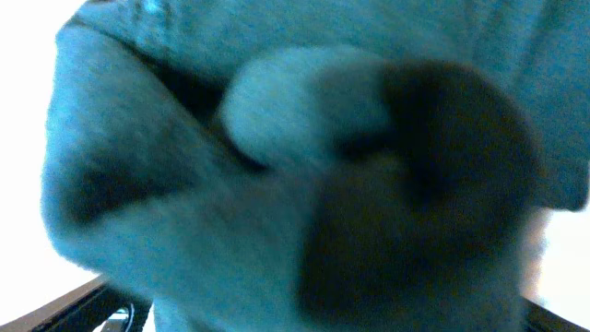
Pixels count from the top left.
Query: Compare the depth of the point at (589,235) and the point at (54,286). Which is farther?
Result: The point at (54,286)
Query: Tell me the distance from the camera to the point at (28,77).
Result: ~193mm
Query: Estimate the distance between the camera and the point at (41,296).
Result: ~221mm
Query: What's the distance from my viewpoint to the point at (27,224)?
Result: ~217mm
